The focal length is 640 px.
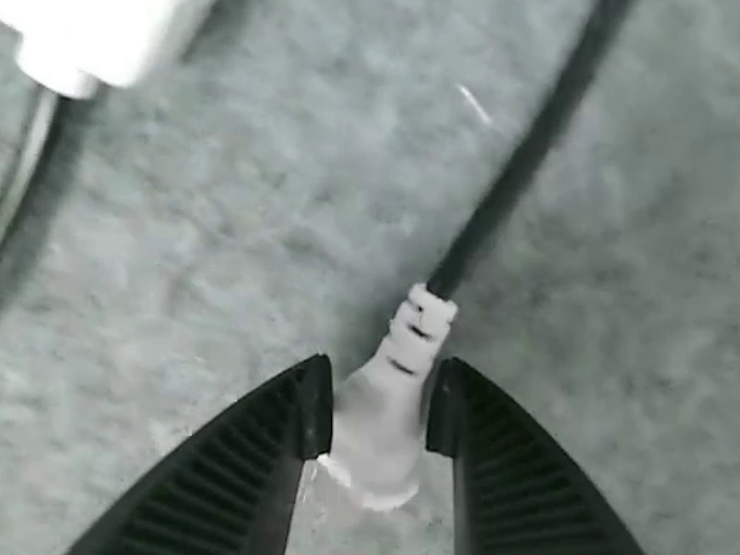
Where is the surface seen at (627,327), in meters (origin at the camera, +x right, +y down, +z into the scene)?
(0.051, 0.010, 0.126)

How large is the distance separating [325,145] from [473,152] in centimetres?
2.5

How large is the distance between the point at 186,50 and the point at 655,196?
3.32 inches

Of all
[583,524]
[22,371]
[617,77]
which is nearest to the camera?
[583,524]

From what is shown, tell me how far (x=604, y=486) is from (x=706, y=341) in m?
0.039

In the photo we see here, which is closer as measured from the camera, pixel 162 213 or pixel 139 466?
pixel 162 213

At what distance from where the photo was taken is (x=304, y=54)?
104mm

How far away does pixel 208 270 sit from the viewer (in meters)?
0.118

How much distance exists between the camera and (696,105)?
10.8 cm

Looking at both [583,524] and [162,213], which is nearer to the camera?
[583,524]

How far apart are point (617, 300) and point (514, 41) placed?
53 millimetres

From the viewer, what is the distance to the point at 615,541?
83 mm

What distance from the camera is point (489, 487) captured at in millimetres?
91

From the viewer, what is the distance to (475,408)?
0.107 metres

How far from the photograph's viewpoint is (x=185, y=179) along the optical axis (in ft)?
0.366

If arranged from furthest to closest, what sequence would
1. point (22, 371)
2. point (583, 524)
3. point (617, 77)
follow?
point (22, 371)
point (617, 77)
point (583, 524)

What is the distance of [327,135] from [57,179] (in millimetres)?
47

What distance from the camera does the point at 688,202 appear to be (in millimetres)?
115

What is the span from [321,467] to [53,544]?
2.48 inches

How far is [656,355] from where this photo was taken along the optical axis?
5.06 inches

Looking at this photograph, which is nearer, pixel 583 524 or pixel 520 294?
pixel 583 524

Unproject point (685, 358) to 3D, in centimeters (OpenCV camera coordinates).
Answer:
(6.4, 1.6, 12.9)

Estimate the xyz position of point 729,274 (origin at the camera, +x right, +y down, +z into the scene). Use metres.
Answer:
(0.069, -0.001, 0.121)
